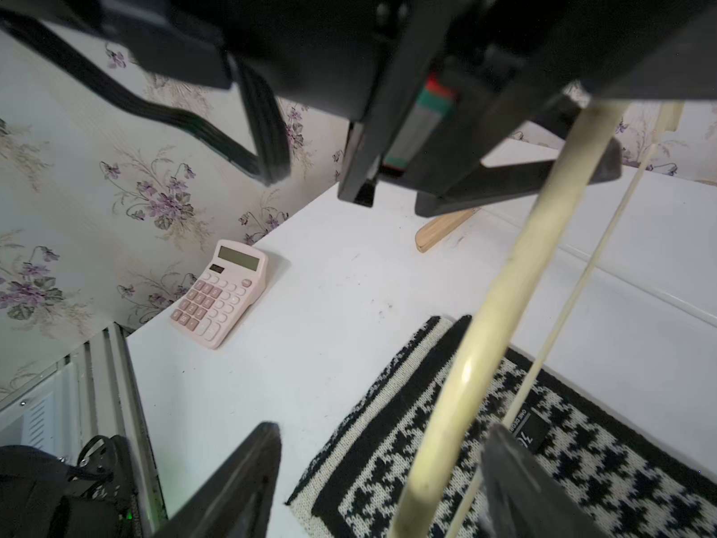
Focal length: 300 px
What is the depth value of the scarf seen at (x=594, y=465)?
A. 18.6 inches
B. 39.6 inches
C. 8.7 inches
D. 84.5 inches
C.
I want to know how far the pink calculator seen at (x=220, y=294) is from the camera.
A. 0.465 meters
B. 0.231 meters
A.
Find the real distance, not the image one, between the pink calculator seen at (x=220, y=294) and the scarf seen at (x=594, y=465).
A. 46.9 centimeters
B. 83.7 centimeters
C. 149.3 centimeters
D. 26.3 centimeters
A.
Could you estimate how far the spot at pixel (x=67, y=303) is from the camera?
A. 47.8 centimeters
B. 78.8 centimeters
A.
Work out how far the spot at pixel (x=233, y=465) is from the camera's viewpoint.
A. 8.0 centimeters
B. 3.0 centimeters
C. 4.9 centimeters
A.
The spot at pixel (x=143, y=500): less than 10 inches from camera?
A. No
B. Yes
A.
